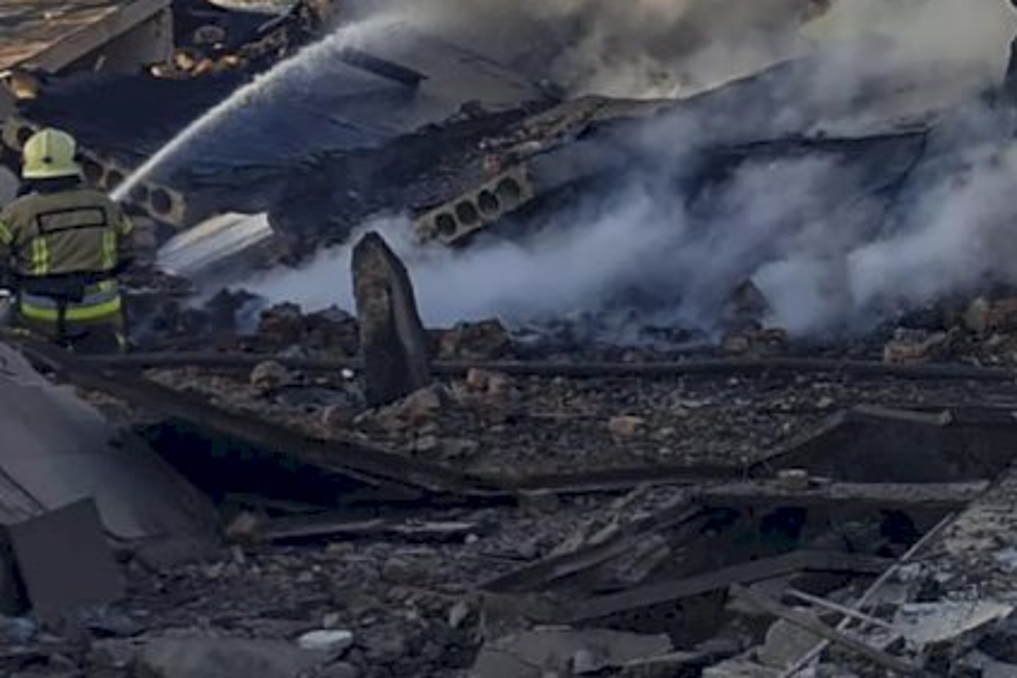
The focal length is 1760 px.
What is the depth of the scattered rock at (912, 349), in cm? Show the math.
Edges: (884, 346), (949, 348)
True size ≈ 31.7 cm
Apparent size = √((949 - 884)² + (348 - 346)²) = 65 px
Depth = focal length · true size / apparent size = 1760 · 31.7 / 65 = 858.3 cm
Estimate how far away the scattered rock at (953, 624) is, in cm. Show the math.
Edges: (892, 622), (1013, 610)
True size ≈ 26.9 cm
Apparent size = √((1013 - 892)² + (622 - 610)²) = 122 px
Depth = focal length · true size / apparent size = 1760 · 26.9 / 122 = 388.1 cm
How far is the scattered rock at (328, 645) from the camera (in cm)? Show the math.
Edges: (295, 642), (354, 642)
True size ≈ 15.5 cm
Apparent size = 354 - 295 = 59 px
Depth = focal length · true size / apparent size = 1760 · 15.5 / 59 = 462.4 cm
